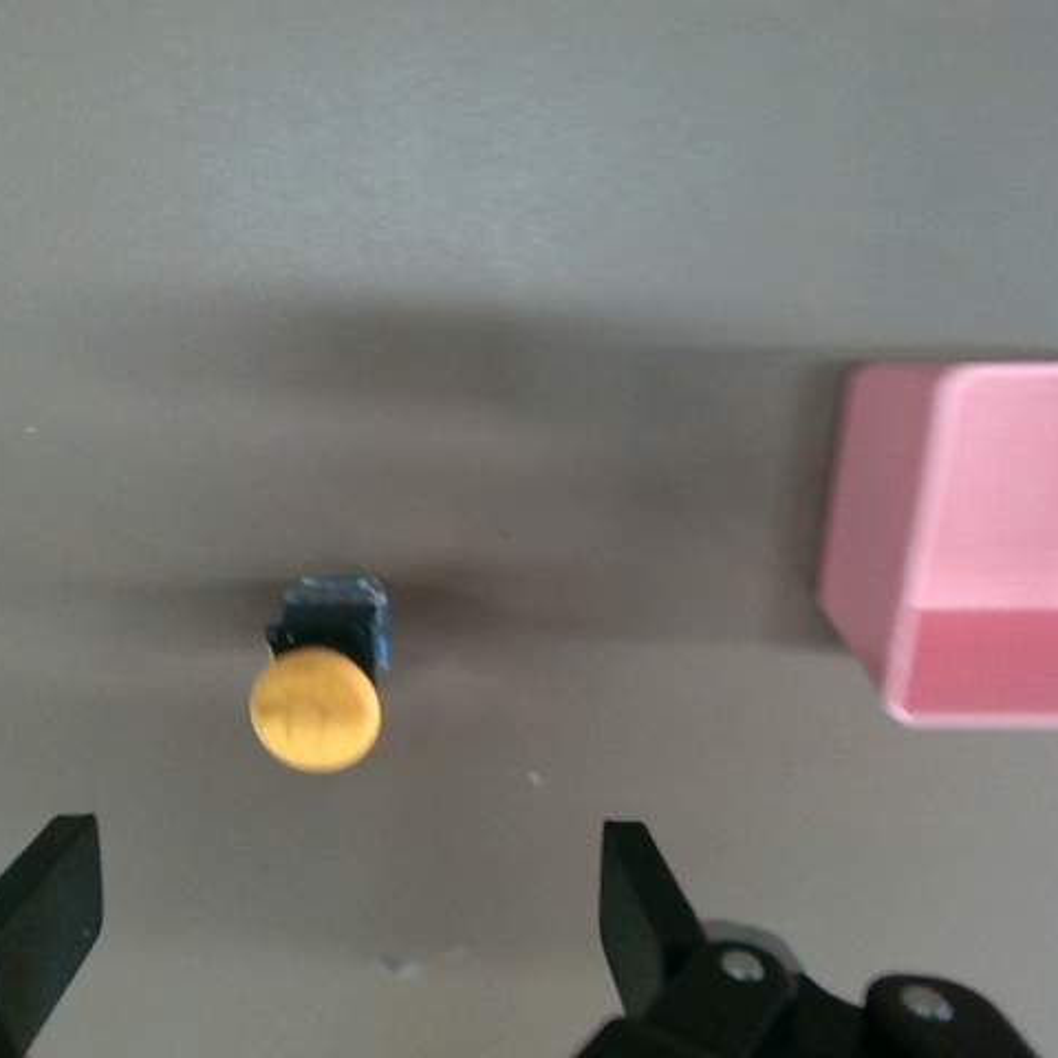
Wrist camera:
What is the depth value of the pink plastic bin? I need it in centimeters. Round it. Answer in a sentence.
I'd say 31 cm.

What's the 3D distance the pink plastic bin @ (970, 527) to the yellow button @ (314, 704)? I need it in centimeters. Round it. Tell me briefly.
Around 25 cm, point to point.

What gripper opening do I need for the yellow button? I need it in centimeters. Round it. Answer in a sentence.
It measures about 4 cm.

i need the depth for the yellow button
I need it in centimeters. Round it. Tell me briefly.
25 cm from the camera.

